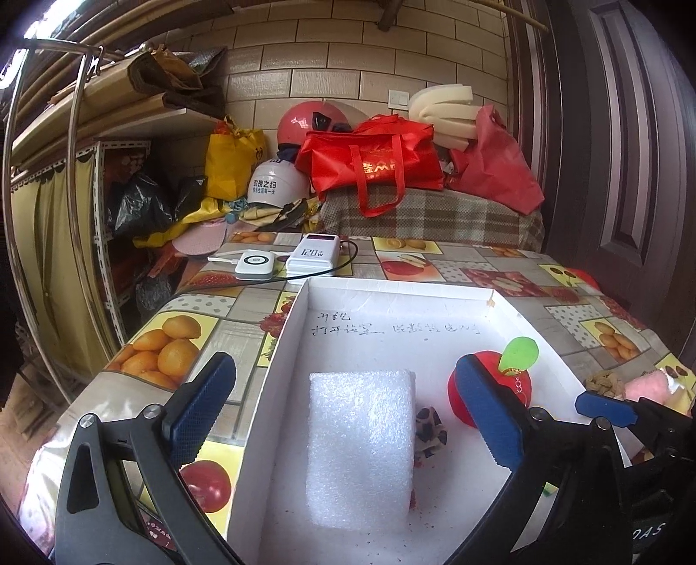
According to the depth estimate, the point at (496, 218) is 70 centimeters from the camera.
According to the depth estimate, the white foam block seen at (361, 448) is 11 centimeters from the camera.
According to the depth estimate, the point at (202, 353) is 23 centimeters from the camera.
